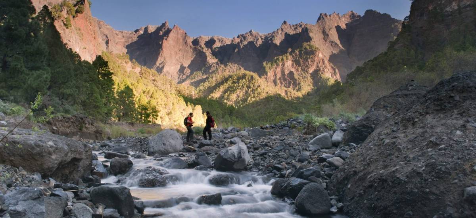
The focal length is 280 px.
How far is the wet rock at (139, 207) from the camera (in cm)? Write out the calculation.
Endpoints: (139, 200), (139, 213)
True size ≈ 26.4 cm
Apparent size = 213 - 200 = 13 px
Distance from the camera = focal length × true size / apparent size = 280 × 26.4 / 13 = 568.6 cm
